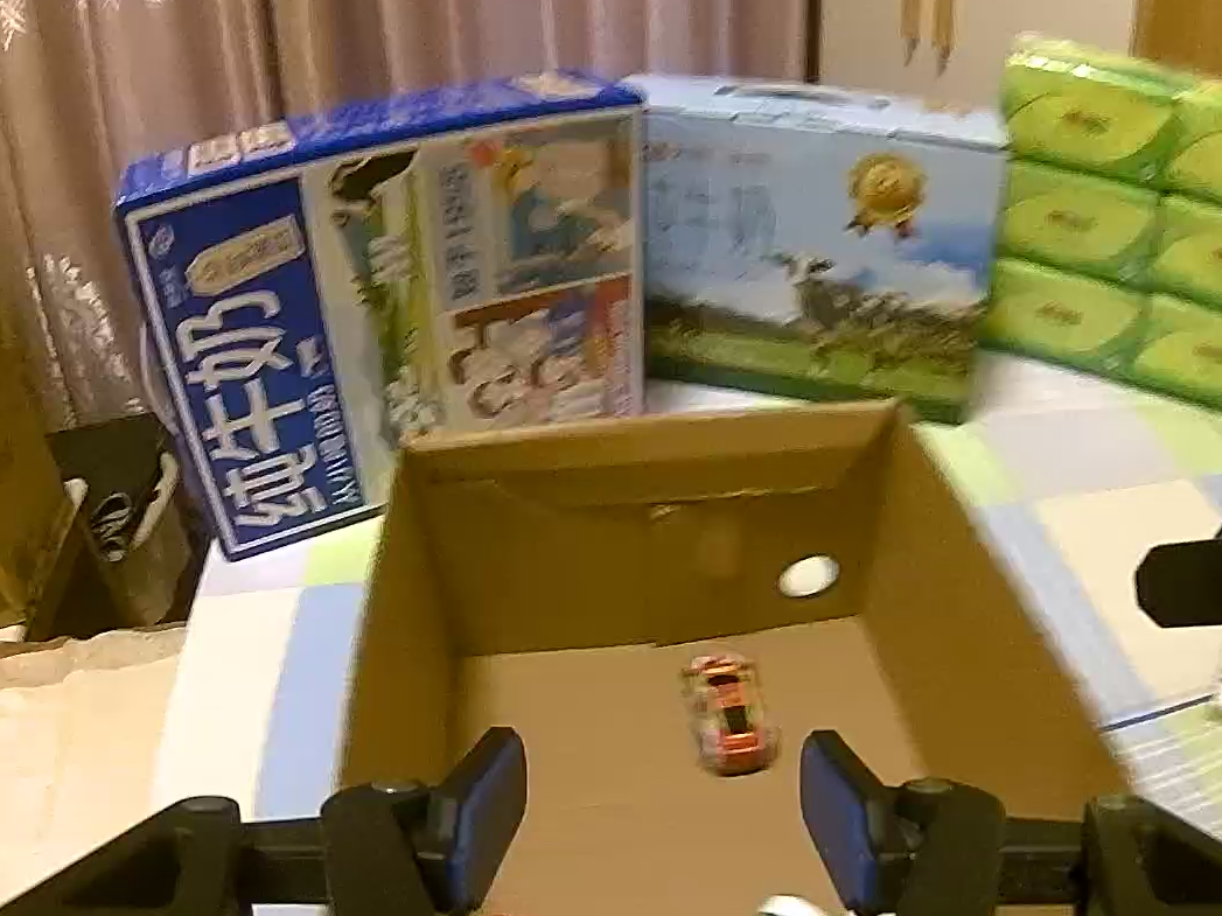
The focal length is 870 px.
Input: Could a parallel gripper set to 0.01 m close around the small orange toy car?
(1) No
(2) Yes
Output: 1
